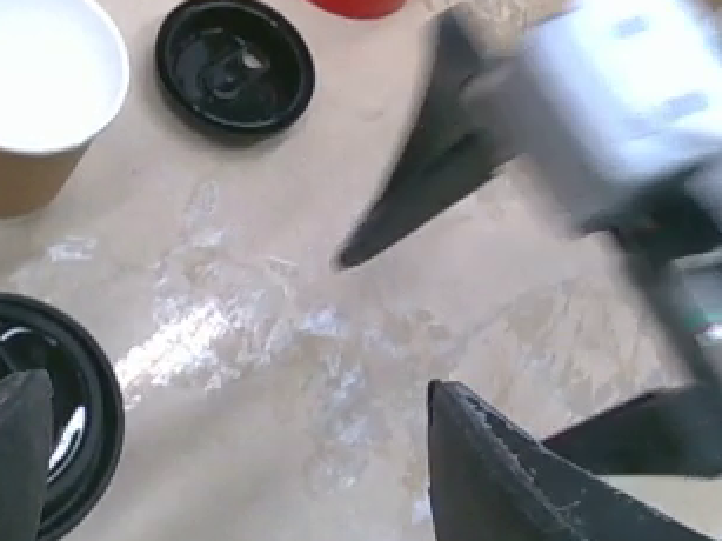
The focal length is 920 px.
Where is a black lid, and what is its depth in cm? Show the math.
Pixel: (236, 71)
Edges: (156, 67), (313, 67)
Size in the image = 313 - 156 = 157 px
True size ≈ 8.9 cm
Distance = focal length × true size / size in the image = 920 × 8.9 / 157 = 52.2 cm
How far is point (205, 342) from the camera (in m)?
0.443
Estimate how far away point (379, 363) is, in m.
0.475
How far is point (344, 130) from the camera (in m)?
0.536
